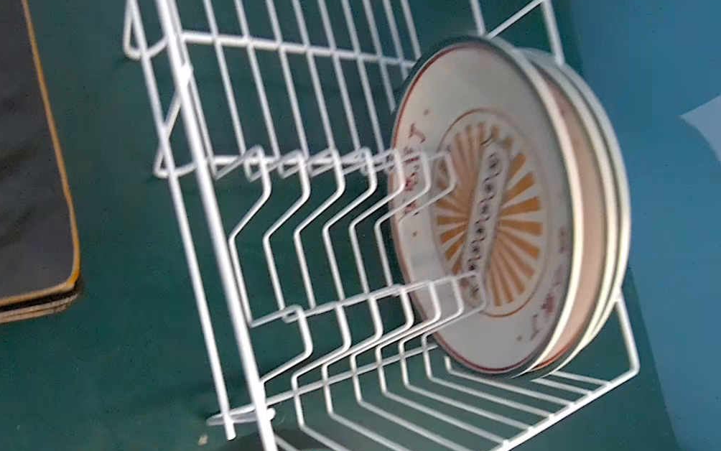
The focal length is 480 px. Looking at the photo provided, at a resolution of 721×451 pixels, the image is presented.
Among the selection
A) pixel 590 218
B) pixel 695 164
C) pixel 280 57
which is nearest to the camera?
pixel 590 218

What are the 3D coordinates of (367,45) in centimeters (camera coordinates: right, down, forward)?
(0.1, -13.5, 43.9)

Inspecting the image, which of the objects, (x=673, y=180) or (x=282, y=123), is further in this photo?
(x=673, y=180)

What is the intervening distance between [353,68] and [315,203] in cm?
11.9

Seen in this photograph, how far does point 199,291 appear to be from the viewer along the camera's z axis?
0.290 meters

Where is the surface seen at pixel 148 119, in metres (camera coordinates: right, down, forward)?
(-0.132, -0.059, 0.298)

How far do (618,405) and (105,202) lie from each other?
0.599 meters

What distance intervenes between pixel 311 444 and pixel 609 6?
658 millimetres

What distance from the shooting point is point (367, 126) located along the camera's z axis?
0.417 m

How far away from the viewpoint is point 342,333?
354 mm

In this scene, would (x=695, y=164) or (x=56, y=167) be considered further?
(x=695, y=164)

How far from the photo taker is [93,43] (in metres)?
0.289

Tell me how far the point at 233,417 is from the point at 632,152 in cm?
63.2

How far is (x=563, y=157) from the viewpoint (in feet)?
0.841

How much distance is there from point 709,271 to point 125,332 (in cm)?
68.8

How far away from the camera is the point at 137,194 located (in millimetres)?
282

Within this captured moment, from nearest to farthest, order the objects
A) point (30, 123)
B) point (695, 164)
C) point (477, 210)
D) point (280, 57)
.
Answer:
point (30, 123), point (477, 210), point (280, 57), point (695, 164)

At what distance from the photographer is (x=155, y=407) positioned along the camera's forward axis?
0.256 meters

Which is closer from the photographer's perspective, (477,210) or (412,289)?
(477,210)

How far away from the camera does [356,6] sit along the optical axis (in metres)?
0.441

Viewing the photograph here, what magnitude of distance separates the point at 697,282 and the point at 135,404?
0.686m

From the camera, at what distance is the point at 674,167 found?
0.676 meters

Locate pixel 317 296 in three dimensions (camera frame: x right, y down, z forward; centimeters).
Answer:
(-3.3, 5.0, 34.7)
